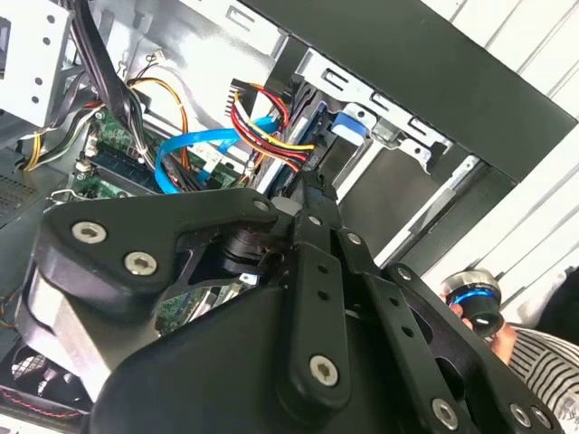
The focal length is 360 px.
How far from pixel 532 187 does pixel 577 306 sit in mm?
440

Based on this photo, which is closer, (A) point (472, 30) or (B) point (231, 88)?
(B) point (231, 88)

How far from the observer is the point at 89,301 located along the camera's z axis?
0.07 meters

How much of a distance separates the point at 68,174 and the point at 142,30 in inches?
7.68

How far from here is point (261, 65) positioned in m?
0.31

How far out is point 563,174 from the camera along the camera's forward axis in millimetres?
358

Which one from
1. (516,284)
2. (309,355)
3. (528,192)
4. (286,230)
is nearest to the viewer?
(309,355)

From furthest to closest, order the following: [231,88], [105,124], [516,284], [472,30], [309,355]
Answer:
[516,284] > [105,124] > [472,30] > [231,88] > [309,355]

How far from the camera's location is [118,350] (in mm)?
63

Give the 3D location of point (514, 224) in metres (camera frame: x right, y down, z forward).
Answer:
(0.248, 0.010, 0.390)

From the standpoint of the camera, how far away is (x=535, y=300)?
67.3 centimetres

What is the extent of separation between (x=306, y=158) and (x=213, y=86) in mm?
178

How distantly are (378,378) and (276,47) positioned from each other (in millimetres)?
133

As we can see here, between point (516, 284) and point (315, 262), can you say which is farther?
point (516, 284)

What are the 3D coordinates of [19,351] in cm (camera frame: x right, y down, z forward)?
(-26.0, 13.2, 34.3)

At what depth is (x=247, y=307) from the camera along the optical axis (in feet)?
0.25

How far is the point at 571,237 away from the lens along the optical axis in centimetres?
39.4

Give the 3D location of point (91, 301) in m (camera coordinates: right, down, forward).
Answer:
(-0.036, 0.016, 0.066)

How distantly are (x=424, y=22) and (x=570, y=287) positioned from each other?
0.73 m

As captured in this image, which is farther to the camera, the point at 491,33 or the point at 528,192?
the point at 528,192

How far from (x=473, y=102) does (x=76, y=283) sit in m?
0.16

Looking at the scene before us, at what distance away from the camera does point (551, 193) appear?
368 mm

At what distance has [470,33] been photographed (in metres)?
0.30
